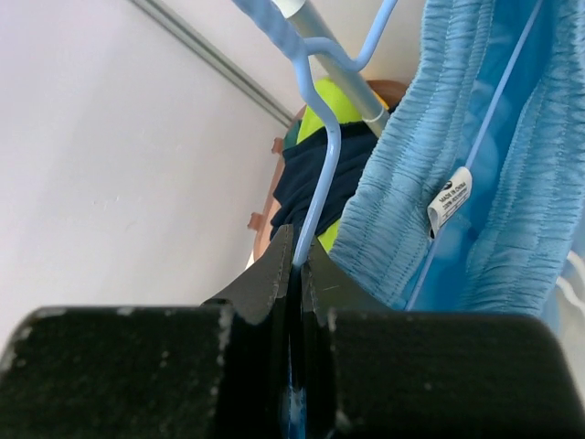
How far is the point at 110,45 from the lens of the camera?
640 millimetres

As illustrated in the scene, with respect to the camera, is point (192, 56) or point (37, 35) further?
point (192, 56)

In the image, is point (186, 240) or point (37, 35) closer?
point (37, 35)

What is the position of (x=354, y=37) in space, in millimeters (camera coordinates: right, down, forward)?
(85, -272, 524)

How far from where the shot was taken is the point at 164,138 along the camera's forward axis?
2.390ft

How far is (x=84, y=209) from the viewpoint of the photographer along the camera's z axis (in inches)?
25.10

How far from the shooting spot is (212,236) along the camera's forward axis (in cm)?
83.1

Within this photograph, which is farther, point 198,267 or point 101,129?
point 198,267

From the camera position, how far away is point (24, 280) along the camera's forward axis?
582mm

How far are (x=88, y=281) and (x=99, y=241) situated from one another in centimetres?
7.4

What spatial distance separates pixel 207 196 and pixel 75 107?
305 millimetres

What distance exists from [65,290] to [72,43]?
1.400 feet

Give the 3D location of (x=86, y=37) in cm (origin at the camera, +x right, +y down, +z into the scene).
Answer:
(-36.6, -32.0, 61.4)

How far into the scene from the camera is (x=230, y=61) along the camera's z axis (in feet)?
2.514

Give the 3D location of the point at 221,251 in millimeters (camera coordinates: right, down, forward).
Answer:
(-179, 69, 851)

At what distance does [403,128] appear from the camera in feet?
0.595

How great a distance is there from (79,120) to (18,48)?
0.413 ft

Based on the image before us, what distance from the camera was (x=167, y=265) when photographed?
75.9 cm

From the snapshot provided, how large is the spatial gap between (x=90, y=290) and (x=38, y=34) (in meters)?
0.438

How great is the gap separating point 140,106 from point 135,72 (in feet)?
0.205

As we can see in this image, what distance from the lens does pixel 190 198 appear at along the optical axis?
2.566ft
